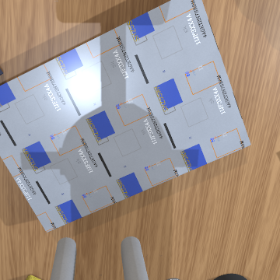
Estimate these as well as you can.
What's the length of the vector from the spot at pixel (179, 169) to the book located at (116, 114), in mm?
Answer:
About 65 millimetres
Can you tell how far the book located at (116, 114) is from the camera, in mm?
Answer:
About 213 millimetres
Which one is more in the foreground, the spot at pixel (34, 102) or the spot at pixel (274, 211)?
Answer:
The spot at pixel (34, 102)
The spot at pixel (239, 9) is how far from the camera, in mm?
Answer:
About 230 millimetres
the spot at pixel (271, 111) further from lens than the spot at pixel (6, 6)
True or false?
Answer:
True
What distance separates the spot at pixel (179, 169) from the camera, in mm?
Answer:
About 232 millimetres
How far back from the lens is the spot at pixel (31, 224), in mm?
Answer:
About 255 millimetres
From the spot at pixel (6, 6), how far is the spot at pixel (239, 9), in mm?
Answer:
About 170 millimetres
